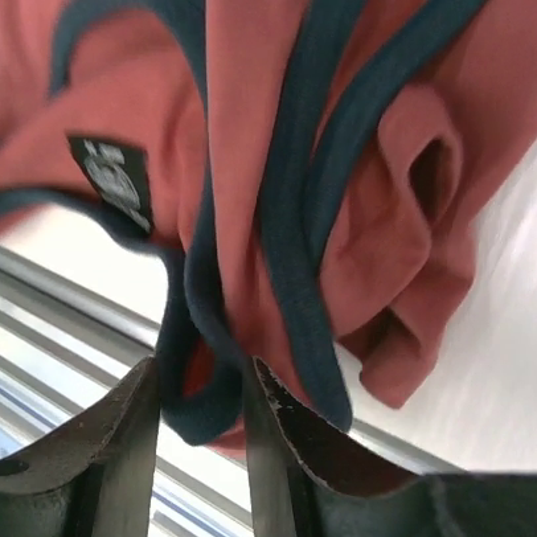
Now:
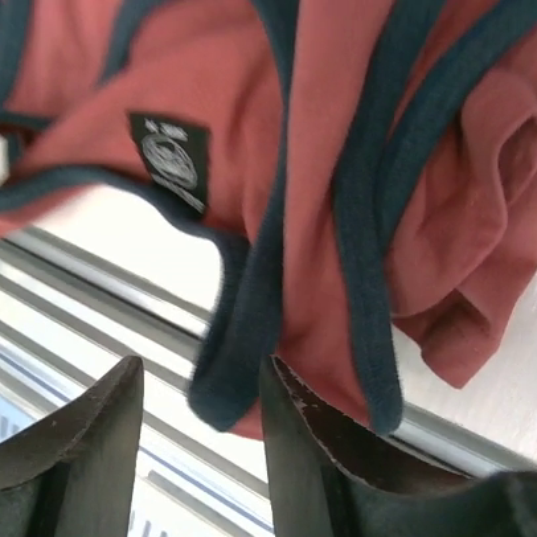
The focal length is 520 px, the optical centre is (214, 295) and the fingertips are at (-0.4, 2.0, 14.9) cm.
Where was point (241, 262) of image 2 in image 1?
[178, 285]
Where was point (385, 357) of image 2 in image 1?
[330, 373]
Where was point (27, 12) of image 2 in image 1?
out of view
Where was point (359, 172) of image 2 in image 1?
[281, 194]
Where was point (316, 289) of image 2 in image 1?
[254, 310]
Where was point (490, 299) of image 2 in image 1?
[420, 318]
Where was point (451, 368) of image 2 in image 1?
[388, 388]
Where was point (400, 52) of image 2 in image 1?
[312, 71]
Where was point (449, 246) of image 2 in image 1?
[377, 266]
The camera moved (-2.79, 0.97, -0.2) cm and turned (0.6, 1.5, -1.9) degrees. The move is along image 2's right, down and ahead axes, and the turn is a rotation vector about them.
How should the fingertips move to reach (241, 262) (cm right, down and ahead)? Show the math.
Same point in image 1: (178, 285)
Lens distortion: small
Without the rotation = (178, 285) rotated by (-0.6, -1.5, 1.9) degrees = (165, 289)
Parallax in x = 165 - 241 = -76 px
Pixels from centre = 165 - 214 = -49 px
Depth = (focal length × move right - pixels from centre × move ahead) / parallax = (520 × (-2.79) - (-49) × (-0.2)) / (-76) = (-1450.8 - 9.8) / (-76) = -1460.6 / (-76) = 19.2 cm
Right of the camera = (x - centre x) × depth / focal length = (241 - 214) × 19.2 / 520 = 1.0 cm
Down from the camera = (y - centre y) × depth / focal length = (262 - 295) × 19.2 / 520 = -1.2 cm
Offset = (right, down, depth) - fingertips = (1.0, -1.2, 19.2) - (-0.4, 2.0, 14.9) = (1.4, -3.2, 4.3) cm
Would the fingertips close on that exact spot? no
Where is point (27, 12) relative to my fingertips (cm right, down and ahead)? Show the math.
Same point in image 1: out of view, so can't triangulate
Depth ≈ 25.1 cm
Right of the camera ≈ -9.2 cm
Down from the camera ≈ -13.8 cm
Offset = (right, down, depth) - fingertips = (-9.2, -13.8, 25.1) - (-0.4, 2.0, 14.9) = (-8.8, -15.8, 10.2) cm
Would the fingertips close on that exact spot? no
